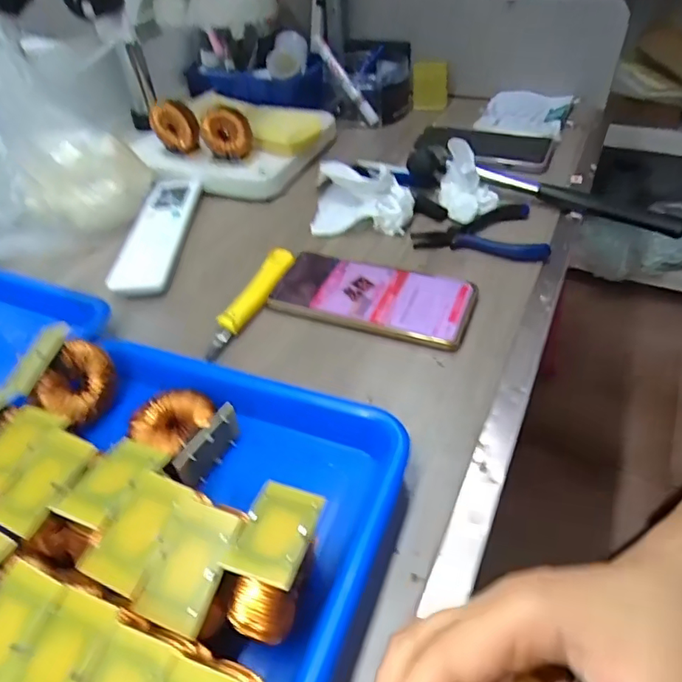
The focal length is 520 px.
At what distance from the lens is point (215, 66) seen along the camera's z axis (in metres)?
0.73

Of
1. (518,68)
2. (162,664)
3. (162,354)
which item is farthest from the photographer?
(518,68)

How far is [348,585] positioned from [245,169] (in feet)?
1.43

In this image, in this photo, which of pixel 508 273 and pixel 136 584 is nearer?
pixel 136 584

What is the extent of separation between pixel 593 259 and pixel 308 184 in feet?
3.39

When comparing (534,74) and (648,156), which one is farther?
(648,156)

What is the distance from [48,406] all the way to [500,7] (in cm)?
71.4

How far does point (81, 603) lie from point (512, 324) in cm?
33.5

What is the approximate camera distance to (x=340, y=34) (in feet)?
2.47

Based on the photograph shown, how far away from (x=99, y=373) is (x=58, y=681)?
0.644 feet

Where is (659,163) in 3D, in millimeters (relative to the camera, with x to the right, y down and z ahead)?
(752, -419, 1223)

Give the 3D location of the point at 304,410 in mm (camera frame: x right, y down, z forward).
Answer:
(-23, 44, 328)

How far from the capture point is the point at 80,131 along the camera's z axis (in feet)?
1.71

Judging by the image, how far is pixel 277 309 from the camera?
42.6cm

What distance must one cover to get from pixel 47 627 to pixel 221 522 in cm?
7.5

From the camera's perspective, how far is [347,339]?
0.41 m

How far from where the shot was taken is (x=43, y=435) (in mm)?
277

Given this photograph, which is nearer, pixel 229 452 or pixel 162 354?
pixel 229 452

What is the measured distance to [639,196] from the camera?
135.4 cm

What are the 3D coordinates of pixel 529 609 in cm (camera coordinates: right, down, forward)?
(6.3, 9.0, 17.4)

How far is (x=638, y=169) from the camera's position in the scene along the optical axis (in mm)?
1246

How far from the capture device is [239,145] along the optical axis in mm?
560

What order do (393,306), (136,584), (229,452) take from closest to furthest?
(136,584), (229,452), (393,306)
